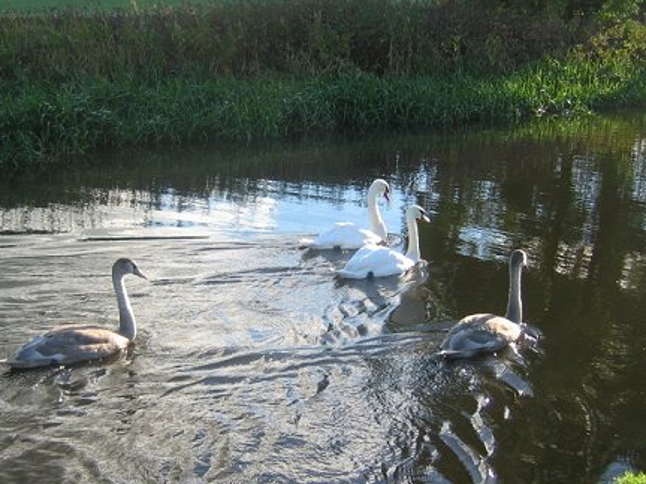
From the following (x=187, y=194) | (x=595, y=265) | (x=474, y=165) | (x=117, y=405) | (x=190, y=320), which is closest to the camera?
(x=117, y=405)

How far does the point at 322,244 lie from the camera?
1250cm

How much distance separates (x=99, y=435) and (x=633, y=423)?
4296 millimetres

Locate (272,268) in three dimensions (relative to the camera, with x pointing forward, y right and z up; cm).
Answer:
(1171, -64, -33)

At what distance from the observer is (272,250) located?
41.1ft

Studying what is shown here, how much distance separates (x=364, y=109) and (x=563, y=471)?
1769 cm

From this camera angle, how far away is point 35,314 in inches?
381

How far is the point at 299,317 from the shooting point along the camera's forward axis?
988cm

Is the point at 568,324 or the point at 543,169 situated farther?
the point at 543,169

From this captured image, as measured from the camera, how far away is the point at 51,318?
9599mm

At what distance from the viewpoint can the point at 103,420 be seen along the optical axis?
733 cm

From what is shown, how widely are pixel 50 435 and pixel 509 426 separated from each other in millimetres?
3637

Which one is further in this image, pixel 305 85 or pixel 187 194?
pixel 305 85

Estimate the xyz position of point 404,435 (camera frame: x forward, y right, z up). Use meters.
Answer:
(7.21, 0.64, -1.52)

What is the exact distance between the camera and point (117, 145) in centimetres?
2014

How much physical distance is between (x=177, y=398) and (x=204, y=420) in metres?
0.54

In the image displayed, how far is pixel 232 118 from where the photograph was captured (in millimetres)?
21555

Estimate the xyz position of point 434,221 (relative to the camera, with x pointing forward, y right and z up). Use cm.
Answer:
(1458, 175, 31)

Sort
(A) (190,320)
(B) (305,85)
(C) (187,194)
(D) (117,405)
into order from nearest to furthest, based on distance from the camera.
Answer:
(D) (117,405) < (A) (190,320) < (C) (187,194) < (B) (305,85)

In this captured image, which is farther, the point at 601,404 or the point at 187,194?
the point at 187,194

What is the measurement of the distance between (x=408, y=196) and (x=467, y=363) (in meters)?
8.06

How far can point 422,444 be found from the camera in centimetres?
707

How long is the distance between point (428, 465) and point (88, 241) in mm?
7363
